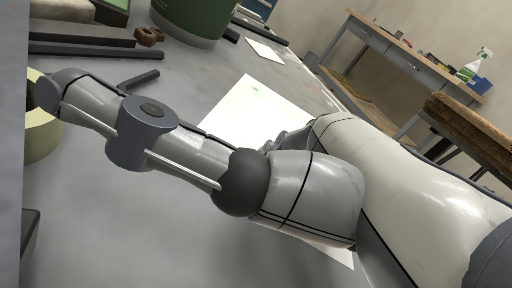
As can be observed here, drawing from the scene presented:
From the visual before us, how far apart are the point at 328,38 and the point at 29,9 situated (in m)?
3.824

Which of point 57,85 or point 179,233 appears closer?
point 57,85

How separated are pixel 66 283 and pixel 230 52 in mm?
355

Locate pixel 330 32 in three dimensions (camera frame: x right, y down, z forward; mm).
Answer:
(971, -1454, 3537)

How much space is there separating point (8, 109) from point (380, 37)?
302.6cm

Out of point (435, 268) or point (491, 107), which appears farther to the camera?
point (491, 107)

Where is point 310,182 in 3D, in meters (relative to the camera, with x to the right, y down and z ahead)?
(0.017, 0.012, 0.082)

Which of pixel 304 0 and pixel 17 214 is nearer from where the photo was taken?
pixel 17 214

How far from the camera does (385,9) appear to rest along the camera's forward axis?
10.845 ft

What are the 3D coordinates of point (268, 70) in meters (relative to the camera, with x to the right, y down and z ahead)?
(0.020, -0.117, 0.432)

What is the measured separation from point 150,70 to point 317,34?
11.874ft

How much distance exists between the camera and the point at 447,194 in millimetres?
71

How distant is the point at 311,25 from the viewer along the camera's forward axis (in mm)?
3366

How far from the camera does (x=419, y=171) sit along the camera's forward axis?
0.271ft

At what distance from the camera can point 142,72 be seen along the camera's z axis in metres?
0.237

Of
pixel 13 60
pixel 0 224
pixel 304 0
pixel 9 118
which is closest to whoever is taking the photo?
pixel 0 224

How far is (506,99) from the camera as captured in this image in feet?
7.488

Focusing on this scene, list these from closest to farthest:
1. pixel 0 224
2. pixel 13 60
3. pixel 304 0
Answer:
1. pixel 0 224
2. pixel 13 60
3. pixel 304 0

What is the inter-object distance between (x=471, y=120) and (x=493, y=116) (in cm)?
187.1

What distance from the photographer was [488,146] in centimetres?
97.2

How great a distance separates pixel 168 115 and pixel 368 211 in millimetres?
67

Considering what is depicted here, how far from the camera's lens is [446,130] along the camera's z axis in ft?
3.526

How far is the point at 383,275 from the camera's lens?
2.86 inches
